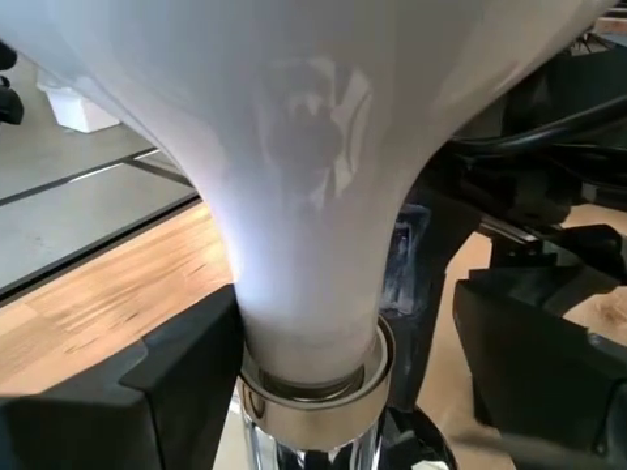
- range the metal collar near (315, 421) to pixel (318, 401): 4 mm.
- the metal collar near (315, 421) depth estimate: 94 mm.
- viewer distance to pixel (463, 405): 184 mm.
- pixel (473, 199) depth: 146 mm.
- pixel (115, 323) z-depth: 215 mm.
